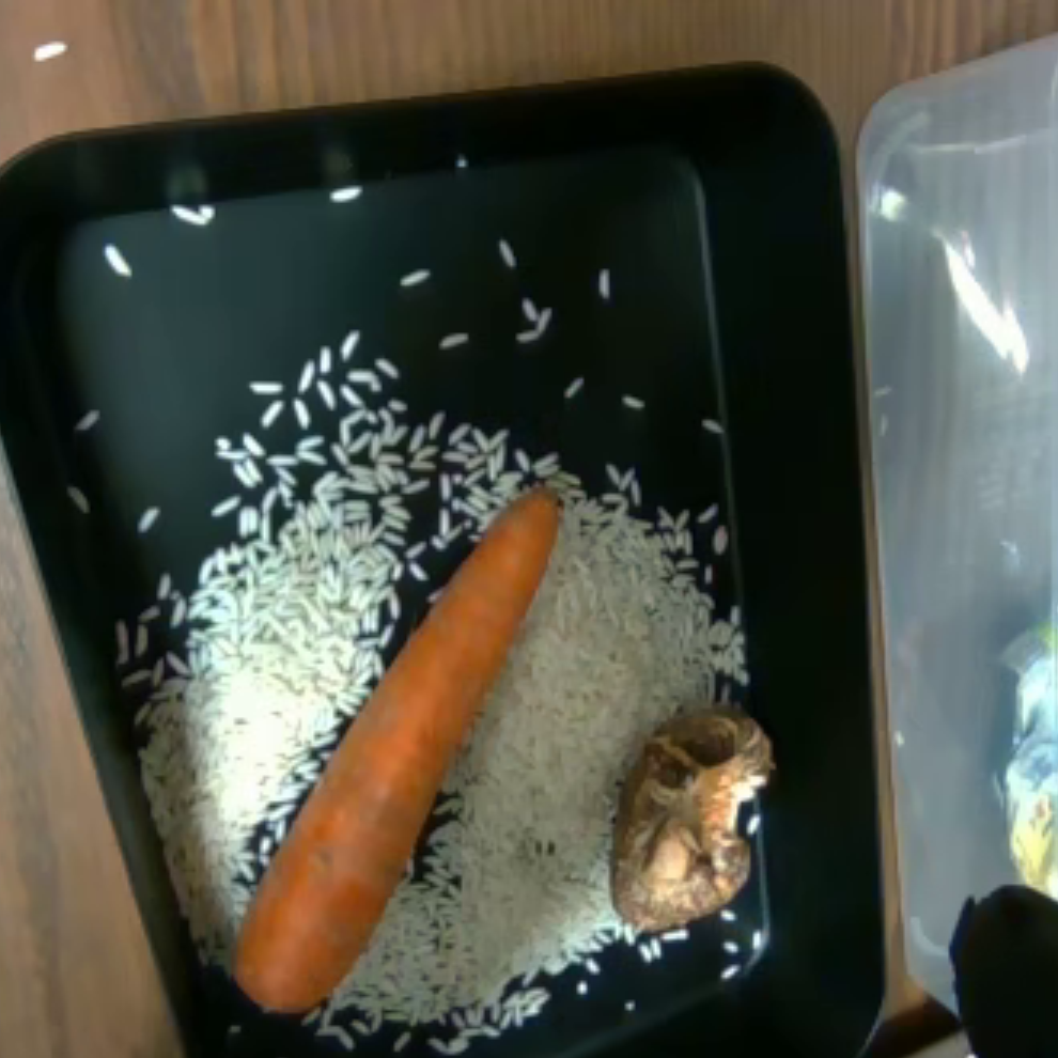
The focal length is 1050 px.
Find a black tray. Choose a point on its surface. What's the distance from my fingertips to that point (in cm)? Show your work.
Where the fingertips would meet: pixel (459, 948), depth ≈ 9.5 cm
Black tray: pixel (658, 177), depth ≈ 25.8 cm
Ahead = object depth - fingertip depth = 25.8 - 9.5 = 16.3 cm
Right of the fingertips ≈ 4.8 cm
Down from the fingertips ≈ -13.3 cm
Straight-line distance = sqrt(ahead^2 + right^2 + down^2) = sqrt(16.3^2 + 4.8^2 + (-13.3)^2) = 21.6 cm
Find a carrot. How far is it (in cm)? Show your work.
Location: (338, 867)
Edges: (267, 1007), (522, 497)
Size in the image = sqrt((522 - 267)^2 + (1007 - 497)^2) = 570 px
True size ≈ 13.2 cm
Distance = focal length * true size / size in the image = 1050 * 13.2 / 570 = 24.3 cm
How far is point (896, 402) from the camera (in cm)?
30.3
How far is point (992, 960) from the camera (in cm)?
9.0
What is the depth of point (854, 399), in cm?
24.8
